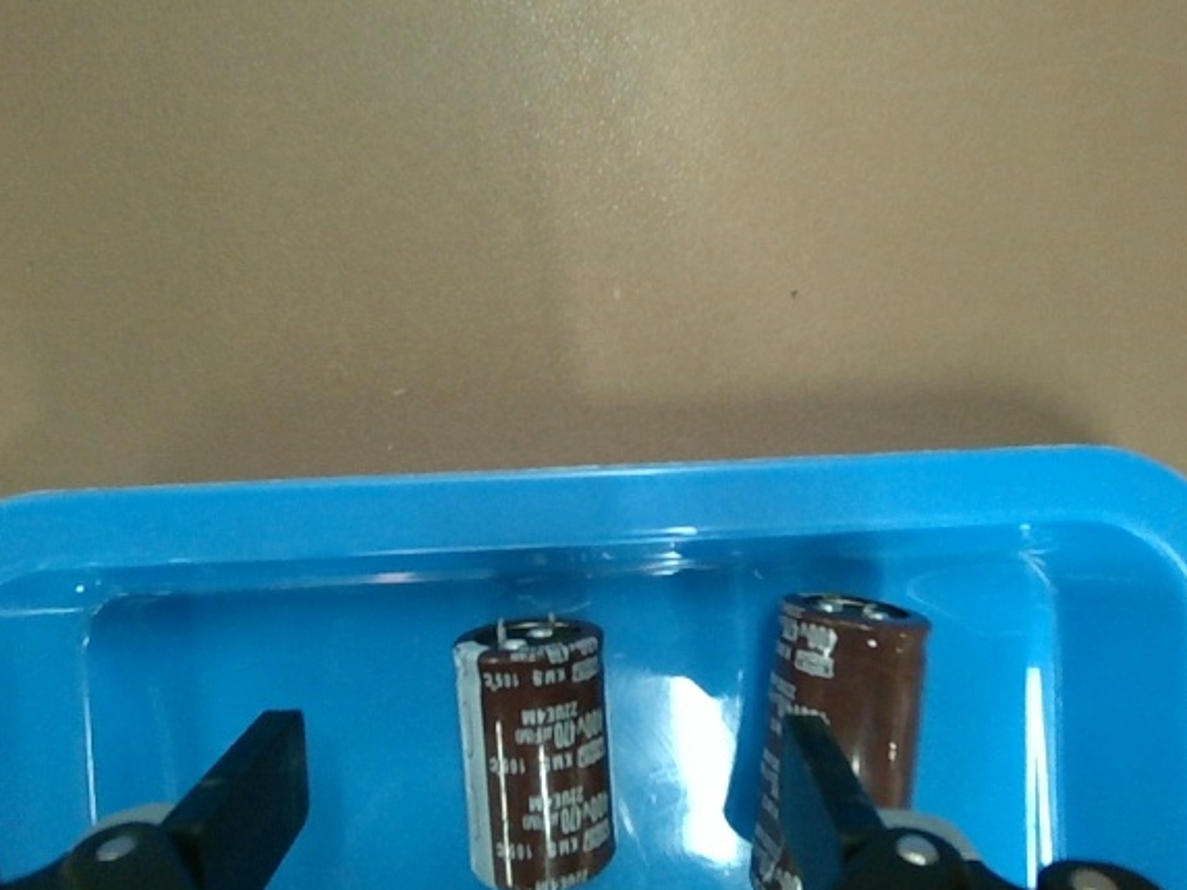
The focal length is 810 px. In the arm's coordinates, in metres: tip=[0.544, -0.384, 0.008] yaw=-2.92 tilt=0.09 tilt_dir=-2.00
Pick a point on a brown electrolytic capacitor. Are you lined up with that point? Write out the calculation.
Brown electrolytic capacitor: at (530, 675)
Spot straight below the gripper: (543, 758)
Error right in the picture ≈ -0.001 m
Error up in the picture ≈ 0.022 m
Picture right, in the arm's axes = (cos(yaw), sin(yaw)) = (cos(-2.92), sin(-2.92)) = (-0.976, -0.220)
Picture up, in the arm's axes = (-sin(yaw), cos(yaw)) = (0.220, -0.976)
Move = error right × picture right + error up × picture up = -0.001 × (-0.976, -0.220) + 0.022 × (0.220, -0.976) = (0.006, -0.021) m
Goal = tip + move = (0.544, -0.384) + (0.006, -0.021) = (0.550, -0.405) m
Length of the move = √(0.006² + (-0.021)²) = 0.022 m
Lined up (within 0.02 m)? 0.022 ≥ 0.02, so no
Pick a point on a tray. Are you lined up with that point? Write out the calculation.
Tray: at (111, 631)
Spot straight below the gripper: (543, 758)
Error right in the picture ≈ -0.093 m
Error up in the picture ≈ 0.026 m
Picture right, in the arm's axes = (cos(yaw), sin(yaw)) = (cos(-2.92), sin(-2.92)) = (-0.976, -0.220)
Picture up, in the arm's axes = (-sin(yaw), cos(yaw)) = (0.220, -0.976)
Move = error right × picture right + error up × picture up = -0.093 × (-0.976, -0.220) + 0.026 × (0.220, -0.976) = (0.096, -0.005) m
Goal = tip + move = (0.544, -0.384) + (0.096, -0.005) = (0.640, -0.389) m
Length of the move = √(0.096² + (-0.005)²) = 0.096 m
Lined up (within 0.02 m)? 0.096 ≥ 0.02, so no
